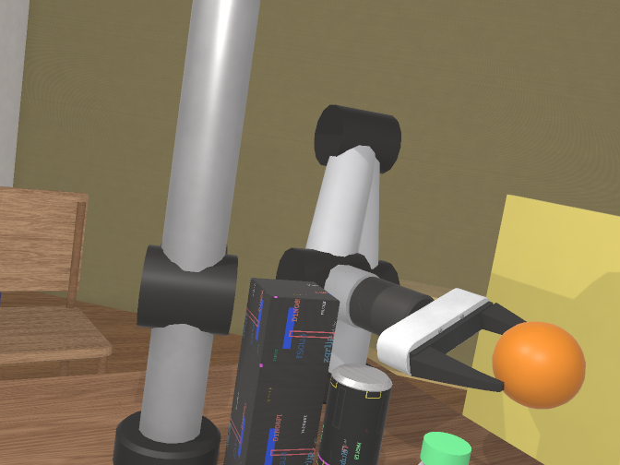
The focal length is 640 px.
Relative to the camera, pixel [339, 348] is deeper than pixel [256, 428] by 274 millimetres.
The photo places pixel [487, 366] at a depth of 1153 millimetres.
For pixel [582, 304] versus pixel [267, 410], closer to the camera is pixel [267, 410].
